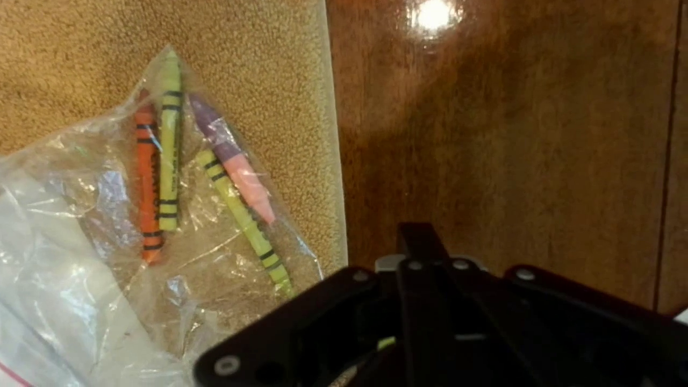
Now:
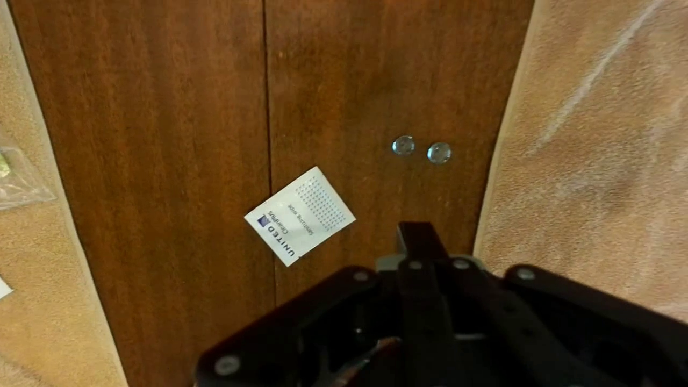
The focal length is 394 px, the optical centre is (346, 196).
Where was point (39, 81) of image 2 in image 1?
[349, 160]
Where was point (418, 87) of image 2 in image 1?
out of view
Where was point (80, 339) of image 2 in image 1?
out of view
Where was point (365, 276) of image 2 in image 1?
on the gripper
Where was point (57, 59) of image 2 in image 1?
[380, 127]
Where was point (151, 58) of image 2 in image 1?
[510, 121]
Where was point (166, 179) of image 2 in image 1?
hidden
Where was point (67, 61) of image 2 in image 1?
[393, 128]
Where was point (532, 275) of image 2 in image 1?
on the gripper
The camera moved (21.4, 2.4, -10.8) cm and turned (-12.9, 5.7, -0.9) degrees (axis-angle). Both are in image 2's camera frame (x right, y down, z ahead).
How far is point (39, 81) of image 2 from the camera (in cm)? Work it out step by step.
Same point in image 1: (349, 160)
Lens distortion: small
With the camera's turn undone = (349, 160) rotated by (12.9, -5.7, 0.9) degrees = (310, 66)
Shift in x = 310 - 39 = 271 px
Pixels from centre = 310 - 346 = -36 px
Depth = (focal length * move right - pixels from centre * move ahead) / shift = (394 * 21.4 - (-36) * (-10.8)) / 271 = (8431.6 - 388.8) / 271 = 8042.8 / 271 = 29.7 cm
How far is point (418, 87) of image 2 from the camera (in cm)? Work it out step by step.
Same point in image 1: out of view, so can't triangulate
Depth ≈ 33.4 cm
